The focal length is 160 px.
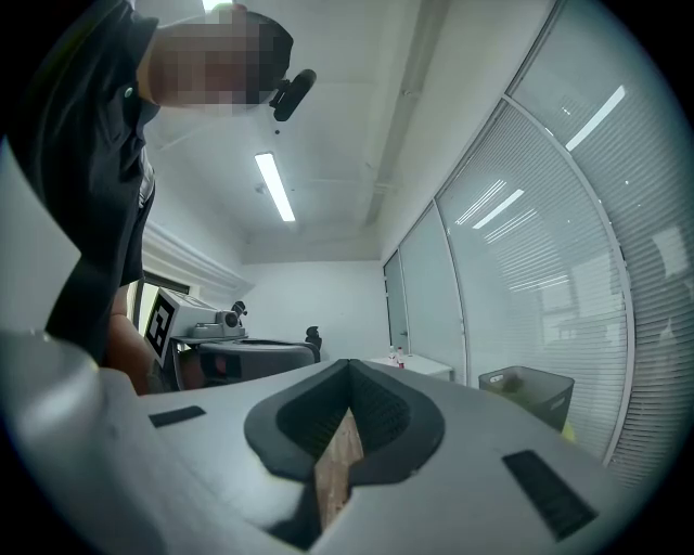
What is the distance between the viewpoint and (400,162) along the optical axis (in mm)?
2103

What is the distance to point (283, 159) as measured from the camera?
6.621 feet

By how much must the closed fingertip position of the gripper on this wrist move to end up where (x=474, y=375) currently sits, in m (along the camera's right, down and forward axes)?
(0.981, 0.699, 0.870)

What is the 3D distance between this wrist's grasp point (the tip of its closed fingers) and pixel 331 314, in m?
3.095

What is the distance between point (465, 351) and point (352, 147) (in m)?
2.757

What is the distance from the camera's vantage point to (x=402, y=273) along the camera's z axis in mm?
2396

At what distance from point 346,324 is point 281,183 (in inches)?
100.38

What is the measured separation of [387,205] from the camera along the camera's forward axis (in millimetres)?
2868

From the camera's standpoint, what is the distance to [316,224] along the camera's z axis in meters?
3.623

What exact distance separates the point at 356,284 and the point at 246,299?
91.51 inches

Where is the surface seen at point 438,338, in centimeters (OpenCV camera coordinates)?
(90.8, 60.7, 148.3)

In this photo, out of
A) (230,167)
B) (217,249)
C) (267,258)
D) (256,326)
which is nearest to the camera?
(230,167)

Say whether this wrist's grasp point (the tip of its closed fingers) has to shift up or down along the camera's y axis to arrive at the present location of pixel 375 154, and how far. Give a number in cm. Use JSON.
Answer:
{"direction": "up", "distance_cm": 176.9}

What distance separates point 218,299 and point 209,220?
143.8 cm

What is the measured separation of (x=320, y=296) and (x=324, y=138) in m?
2.657

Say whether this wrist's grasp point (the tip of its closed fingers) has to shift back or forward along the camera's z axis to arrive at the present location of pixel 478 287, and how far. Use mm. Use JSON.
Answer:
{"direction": "forward", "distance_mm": 909}

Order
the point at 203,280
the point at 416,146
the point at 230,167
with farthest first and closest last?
the point at 203,280 > the point at 230,167 > the point at 416,146

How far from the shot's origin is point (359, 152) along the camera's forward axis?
206.9cm

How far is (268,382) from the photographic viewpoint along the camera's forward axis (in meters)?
0.066

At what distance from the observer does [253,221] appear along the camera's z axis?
314.0 cm

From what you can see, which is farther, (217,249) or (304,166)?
(217,249)

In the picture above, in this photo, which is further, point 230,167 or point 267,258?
point 267,258

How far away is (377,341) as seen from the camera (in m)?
3.014

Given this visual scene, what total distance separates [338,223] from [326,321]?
217.6cm

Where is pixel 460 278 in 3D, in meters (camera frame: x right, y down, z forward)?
(0.933, -0.004, 1.218)

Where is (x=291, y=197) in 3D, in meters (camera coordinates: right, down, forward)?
(-1.052, -1.485, 2.751)
